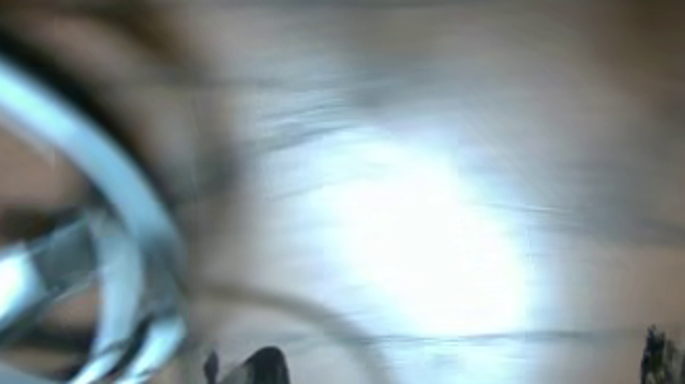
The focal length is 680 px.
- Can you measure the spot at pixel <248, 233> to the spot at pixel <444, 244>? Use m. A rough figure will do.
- About 0.04m.
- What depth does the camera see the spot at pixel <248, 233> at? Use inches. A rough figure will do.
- About 6in.
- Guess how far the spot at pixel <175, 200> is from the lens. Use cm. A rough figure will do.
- About 15cm.
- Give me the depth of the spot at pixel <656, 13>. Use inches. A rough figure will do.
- About 5in.
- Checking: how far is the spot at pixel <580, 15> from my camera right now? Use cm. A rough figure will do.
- About 12cm.
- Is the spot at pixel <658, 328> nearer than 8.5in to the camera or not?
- Yes.
